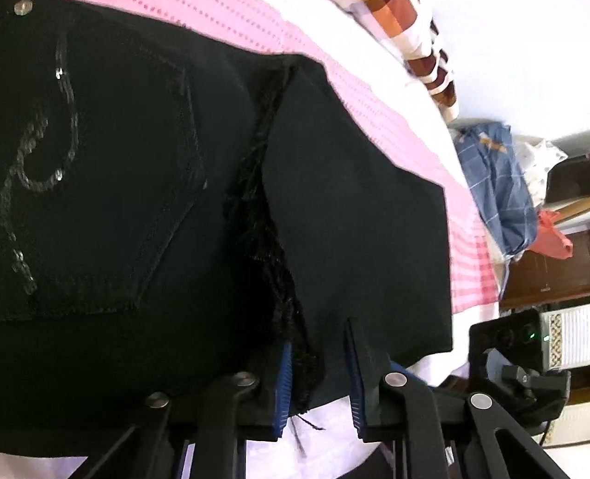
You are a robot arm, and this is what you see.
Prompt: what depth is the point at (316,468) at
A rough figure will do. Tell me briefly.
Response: Estimated at 5 inches.

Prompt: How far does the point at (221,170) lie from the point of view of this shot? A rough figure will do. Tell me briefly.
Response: I'd say 5 inches.

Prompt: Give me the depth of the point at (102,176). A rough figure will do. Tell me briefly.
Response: Depth: 3 inches.

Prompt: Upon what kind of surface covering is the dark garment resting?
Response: The dark garment is resting on a pink and white striped fabric.

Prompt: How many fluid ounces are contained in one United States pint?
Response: One United States pint contains 16 United States fluid ounces.

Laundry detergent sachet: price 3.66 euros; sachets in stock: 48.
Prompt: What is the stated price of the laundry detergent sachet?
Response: The stated price of the laundry detergent sachet is 3.66 euros.

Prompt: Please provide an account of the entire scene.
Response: A black gripper extends into view from the bottom of the image, with its two fingers positioned at the frayed edge of a dark garment. The garment lies on a light, partly striped cloth. Other fabrics and assorted household items are visible in the background on the right.

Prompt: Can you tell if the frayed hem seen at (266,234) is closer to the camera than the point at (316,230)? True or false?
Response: true

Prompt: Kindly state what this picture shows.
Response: The picture shows a robotic gripper at the edge of a dark piece of clothing laid out on a piece of fabric.

